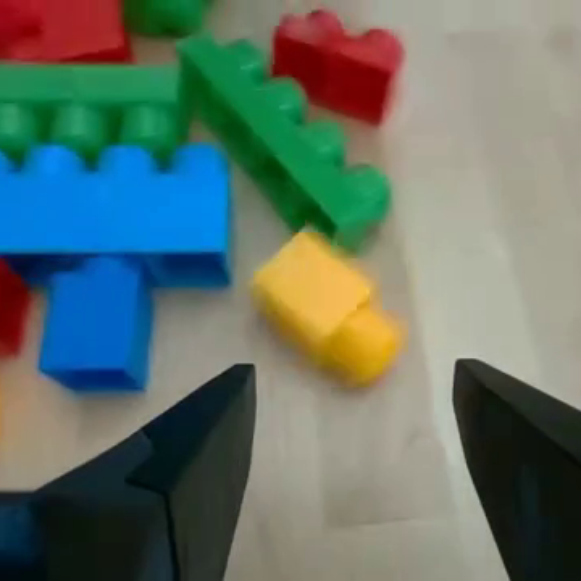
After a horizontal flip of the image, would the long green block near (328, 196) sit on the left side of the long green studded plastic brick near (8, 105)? yes
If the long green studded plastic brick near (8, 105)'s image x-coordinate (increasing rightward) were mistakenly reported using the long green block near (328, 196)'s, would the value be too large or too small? too large
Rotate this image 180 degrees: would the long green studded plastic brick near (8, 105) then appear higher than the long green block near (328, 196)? no
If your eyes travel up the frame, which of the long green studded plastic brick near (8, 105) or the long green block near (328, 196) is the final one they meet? the long green studded plastic brick
